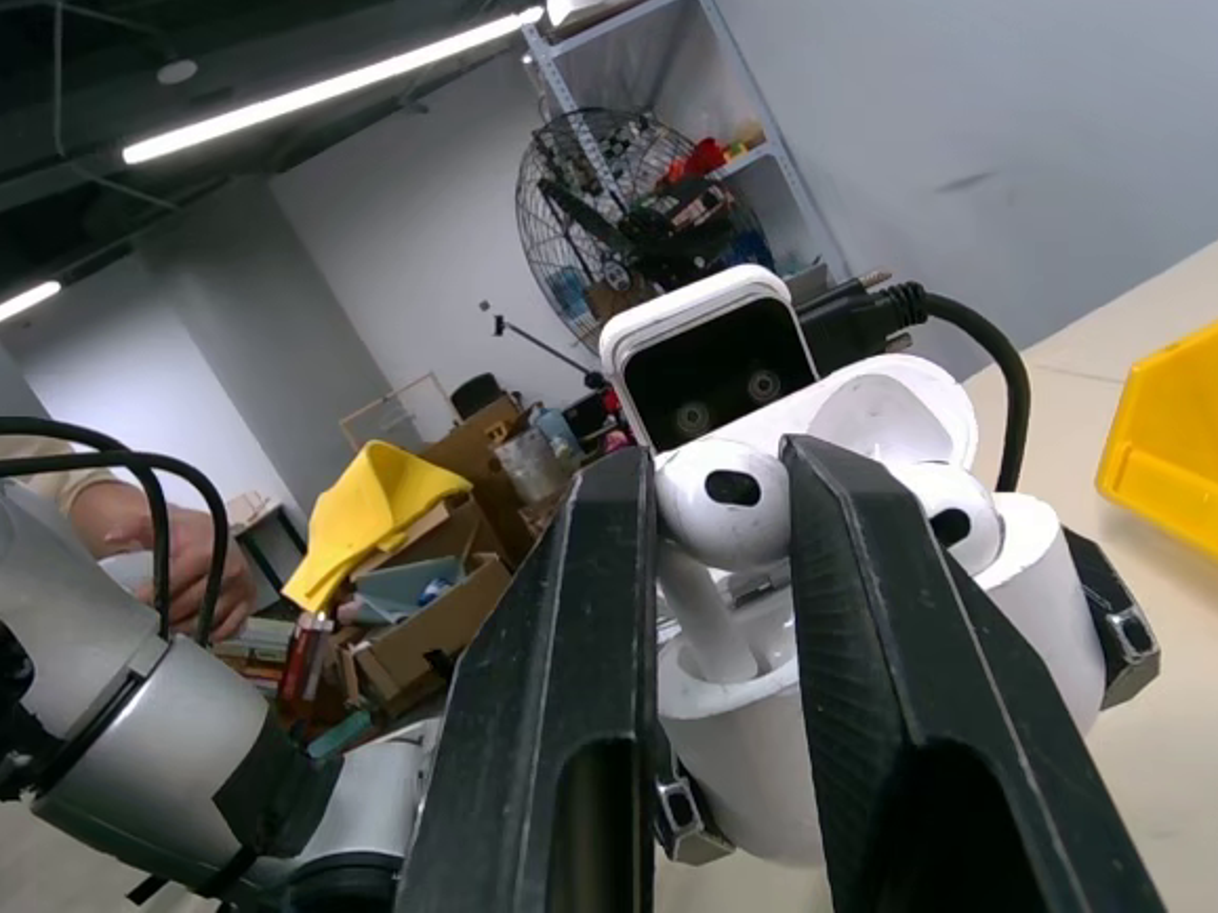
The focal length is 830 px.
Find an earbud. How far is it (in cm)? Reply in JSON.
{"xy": [722, 493], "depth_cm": 9.5}
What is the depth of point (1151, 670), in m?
0.148
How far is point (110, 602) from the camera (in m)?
0.266
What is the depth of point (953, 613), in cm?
6.5
